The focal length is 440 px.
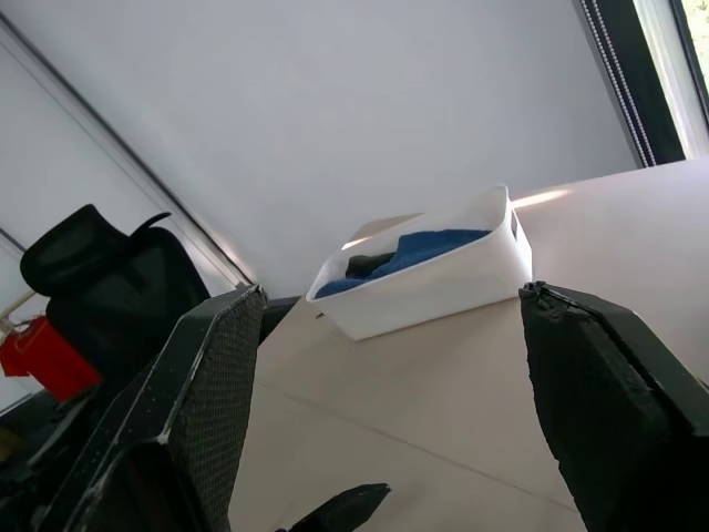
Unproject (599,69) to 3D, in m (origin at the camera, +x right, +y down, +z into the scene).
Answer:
(0.345, -0.270, 0.598)

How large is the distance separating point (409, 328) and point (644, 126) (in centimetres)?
42.5

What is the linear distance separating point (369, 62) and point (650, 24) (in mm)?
444

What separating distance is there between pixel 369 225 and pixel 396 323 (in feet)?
1.238

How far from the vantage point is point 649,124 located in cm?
58.1

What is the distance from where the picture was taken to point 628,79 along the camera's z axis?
0.570 m

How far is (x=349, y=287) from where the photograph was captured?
50.3cm

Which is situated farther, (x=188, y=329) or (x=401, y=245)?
(x=401, y=245)

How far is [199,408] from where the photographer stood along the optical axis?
63 millimetres

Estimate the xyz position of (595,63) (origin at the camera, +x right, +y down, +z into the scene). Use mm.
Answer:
(346, -283, 609)

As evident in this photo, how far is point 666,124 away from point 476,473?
53.2 cm

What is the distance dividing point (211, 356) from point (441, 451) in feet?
1.081

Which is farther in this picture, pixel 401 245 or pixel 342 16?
pixel 342 16

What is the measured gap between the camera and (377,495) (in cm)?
32.2

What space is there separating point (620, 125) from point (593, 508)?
26.56 inches

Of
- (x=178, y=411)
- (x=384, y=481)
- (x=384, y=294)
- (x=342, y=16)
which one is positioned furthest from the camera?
(x=342, y=16)

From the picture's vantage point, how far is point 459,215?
489mm

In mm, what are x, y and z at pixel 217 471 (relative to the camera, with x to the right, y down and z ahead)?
(-20, 32, 67)

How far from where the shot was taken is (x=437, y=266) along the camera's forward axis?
1.406 feet

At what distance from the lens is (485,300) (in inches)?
17.27

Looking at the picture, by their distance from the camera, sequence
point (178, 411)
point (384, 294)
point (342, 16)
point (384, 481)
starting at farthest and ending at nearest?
point (342, 16)
point (384, 294)
point (384, 481)
point (178, 411)

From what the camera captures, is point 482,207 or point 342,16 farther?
point 342,16

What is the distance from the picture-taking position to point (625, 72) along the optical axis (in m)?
0.570
